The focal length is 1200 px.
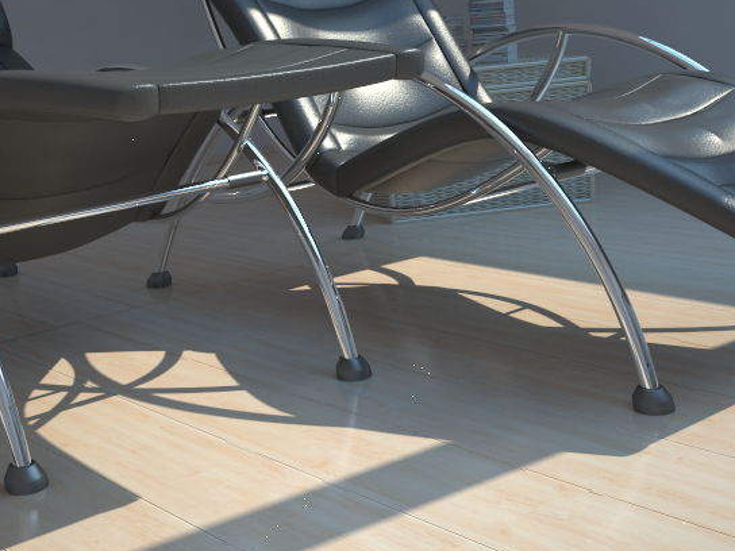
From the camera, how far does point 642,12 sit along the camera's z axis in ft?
15.4

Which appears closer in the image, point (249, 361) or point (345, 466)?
point (345, 466)

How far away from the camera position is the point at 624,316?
223 cm

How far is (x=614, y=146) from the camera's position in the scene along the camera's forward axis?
7.41 feet

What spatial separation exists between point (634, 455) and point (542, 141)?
2.15 ft

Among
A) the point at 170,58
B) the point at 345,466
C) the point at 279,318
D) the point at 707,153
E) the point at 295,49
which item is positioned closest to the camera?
the point at 345,466

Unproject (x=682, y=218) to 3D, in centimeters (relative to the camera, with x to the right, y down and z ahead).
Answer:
(101, -18, 391)

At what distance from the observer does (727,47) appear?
175 inches

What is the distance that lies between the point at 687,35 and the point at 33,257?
9.28ft

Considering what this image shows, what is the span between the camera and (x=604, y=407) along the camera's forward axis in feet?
7.46

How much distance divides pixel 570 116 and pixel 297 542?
1.03 meters

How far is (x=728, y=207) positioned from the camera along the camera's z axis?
6.99 feet

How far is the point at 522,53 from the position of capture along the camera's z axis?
4746 millimetres

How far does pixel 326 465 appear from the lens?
208 cm

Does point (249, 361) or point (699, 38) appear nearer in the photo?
point (249, 361)

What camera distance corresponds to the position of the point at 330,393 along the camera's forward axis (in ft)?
8.04

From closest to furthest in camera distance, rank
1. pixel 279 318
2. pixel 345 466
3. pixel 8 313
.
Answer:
pixel 345 466 < pixel 279 318 < pixel 8 313

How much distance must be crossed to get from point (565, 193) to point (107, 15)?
12.7 feet

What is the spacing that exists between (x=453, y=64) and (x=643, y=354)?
1.36m

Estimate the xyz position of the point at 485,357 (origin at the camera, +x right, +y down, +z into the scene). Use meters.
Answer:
(0.25, 0.18, 2.62)

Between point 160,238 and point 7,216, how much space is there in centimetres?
172

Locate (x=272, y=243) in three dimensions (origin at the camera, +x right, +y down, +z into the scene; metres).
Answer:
(-0.32, -0.11, 4.00)

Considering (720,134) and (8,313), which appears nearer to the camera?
(720,134)
